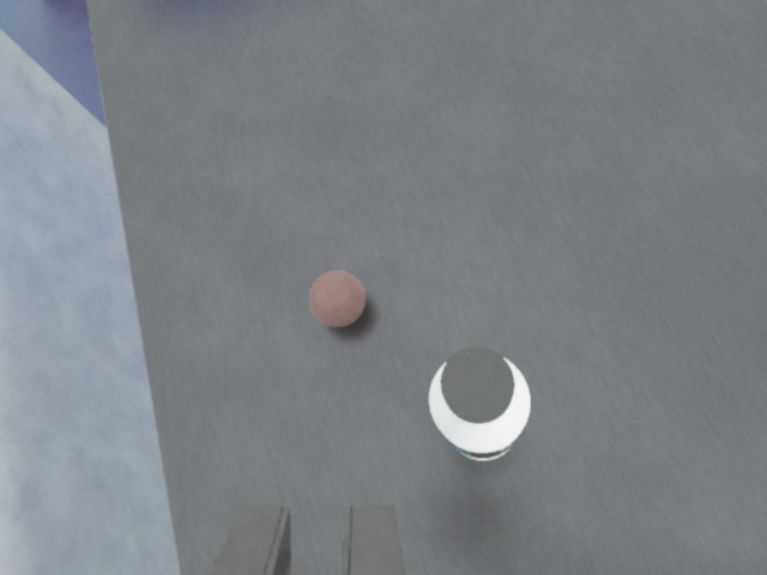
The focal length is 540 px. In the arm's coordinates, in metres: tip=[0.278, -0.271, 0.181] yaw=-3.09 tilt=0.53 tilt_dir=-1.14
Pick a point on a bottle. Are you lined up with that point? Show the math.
Bottle: pixel (479, 400)
Going straight down, the gripper lands at: (428, 504)
Gap right in the image: about 0.037 m
Gap up in the image: about 0.043 m
Image right, in the arm's axes = (cos(yaw), sin(yaw)) = (cos(-3.09), sin(-3.09)) = (-0.999, -0.052)
Image up, in the arm's axes = (-sin(yaw), cos(yaw)) = (0.052, -0.999)
Move = gap right * image right + gap up * image up = 0.037 * (-0.999, -0.052) + 0.043 * (0.052, -0.999) = (-0.035, -0.045) m
New position = tip + move = (0.278, -0.271) + (-0.035, -0.045) = (0.243, -0.316) m
Length of the move = sqrt((-0.035)^2 + (-0.045)^2) = 0.057 m
Lined up (within 0.02 m)? 0.057 >= 0.02, so no
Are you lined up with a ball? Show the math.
Ball: pixel (337, 298)
Going straight down, the gripper lands at: (428, 504)
Gap right in the image: about -0.053 m
Gap up in the image: about 0.130 m
Image right, in the arm's axes = (cos(yaw), sin(yaw)) = (cos(-3.09), sin(-3.09)) = (-0.999, -0.052)
Image up, in the arm's axes = (-sin(yaw), cos(yaw)) = (0.052, -0.999)
Move = gap right * image right + gap up * image up = -0.053 * (-0.999, -0.052) + 0.130 * (0.052, -0.999) = (0.060, -0.127) m
New position = tip + move = (0.278, -0.271) + (0.060, -0.127) = (0.338, -0.398) m
Length of the move = sqrt(0.060^2 + (-0.127)^2) = 0.140 m
Lined up (within 0.02 m)? 0.140 >= 0.02, so no
